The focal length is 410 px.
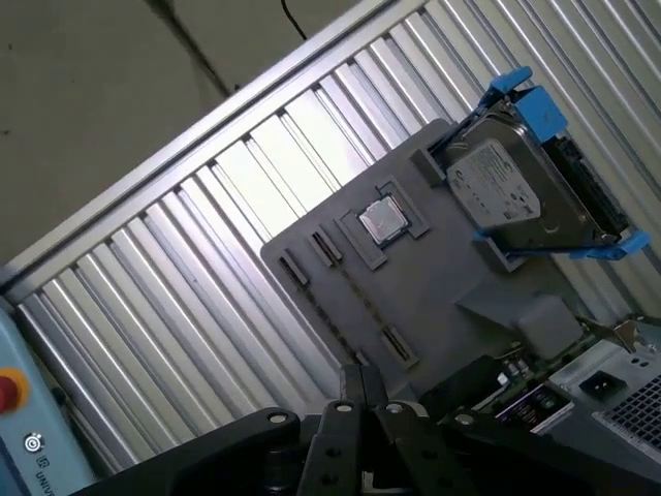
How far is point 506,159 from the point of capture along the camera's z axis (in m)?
0.25

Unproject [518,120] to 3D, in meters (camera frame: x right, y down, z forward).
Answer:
(0.102, -0.072, 0.221)

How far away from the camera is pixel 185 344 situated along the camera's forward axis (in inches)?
14.74

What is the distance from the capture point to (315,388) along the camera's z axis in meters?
0.37

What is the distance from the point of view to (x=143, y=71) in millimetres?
1129

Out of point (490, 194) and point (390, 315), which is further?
point (390, 315)

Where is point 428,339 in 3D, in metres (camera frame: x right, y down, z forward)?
(0.087, 0.078, 0.367)

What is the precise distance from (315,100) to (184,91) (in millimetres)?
910

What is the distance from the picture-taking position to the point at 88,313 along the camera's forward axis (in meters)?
0.37

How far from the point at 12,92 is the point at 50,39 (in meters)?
0.18

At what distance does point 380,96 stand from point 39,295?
14.37 inches

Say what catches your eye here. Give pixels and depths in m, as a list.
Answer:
- red button [11,388]: 0.327 m

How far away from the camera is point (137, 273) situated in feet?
1.24

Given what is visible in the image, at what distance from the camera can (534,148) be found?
0.22 metres

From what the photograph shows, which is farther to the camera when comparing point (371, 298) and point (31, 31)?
point (31, 31)

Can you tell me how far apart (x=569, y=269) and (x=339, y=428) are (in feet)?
1.16

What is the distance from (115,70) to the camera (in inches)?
44.43

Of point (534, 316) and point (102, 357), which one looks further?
point (102, 357)
